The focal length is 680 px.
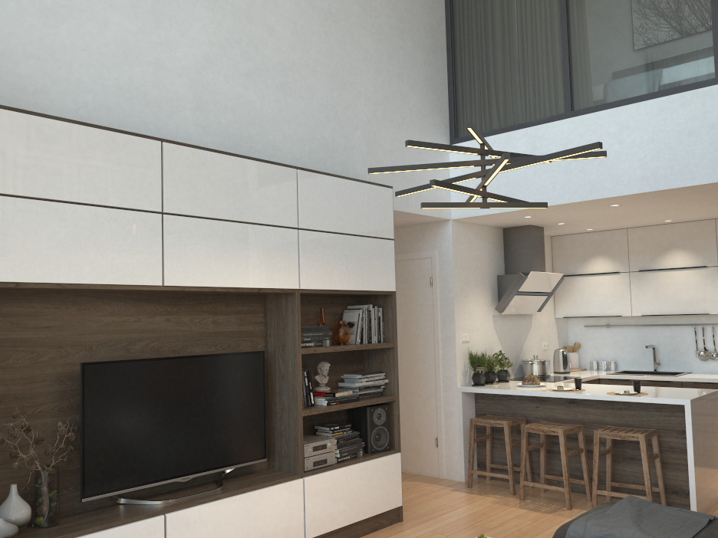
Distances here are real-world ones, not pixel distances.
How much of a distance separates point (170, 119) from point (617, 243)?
17.0 feet

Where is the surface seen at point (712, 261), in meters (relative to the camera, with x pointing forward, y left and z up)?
(6.80, -3.50, 0.07)

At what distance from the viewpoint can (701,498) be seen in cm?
499

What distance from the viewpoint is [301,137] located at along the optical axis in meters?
4.94

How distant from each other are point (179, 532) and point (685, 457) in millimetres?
3764

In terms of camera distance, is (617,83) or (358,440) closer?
(358,440)

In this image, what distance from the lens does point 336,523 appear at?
444 cm

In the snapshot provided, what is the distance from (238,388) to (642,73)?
3.87 m

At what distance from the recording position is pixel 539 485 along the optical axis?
212 inches

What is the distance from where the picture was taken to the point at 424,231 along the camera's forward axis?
6550 millimetres

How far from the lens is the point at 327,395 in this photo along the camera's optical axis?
461 centimetres

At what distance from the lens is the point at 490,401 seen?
20.5ft

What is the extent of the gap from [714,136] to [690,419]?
6.71 ft

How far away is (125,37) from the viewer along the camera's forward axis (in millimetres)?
3909

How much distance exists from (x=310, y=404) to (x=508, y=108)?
3253mm

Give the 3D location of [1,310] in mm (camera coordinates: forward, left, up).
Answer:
(3271, 1736, -203)

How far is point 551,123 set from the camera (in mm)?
5735

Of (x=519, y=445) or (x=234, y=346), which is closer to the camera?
(x=234, y=346)

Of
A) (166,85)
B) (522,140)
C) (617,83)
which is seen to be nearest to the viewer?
(166,85)

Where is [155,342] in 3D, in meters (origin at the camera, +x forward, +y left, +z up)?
(3.90, 1.17, -0.42)

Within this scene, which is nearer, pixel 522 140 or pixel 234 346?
pixel 234 346

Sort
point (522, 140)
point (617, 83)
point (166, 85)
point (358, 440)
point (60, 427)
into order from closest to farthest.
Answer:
point (60, 427), point (166, 85), point (358, 440), point (617, 83), point (522, 140)

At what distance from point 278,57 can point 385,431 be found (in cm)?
279
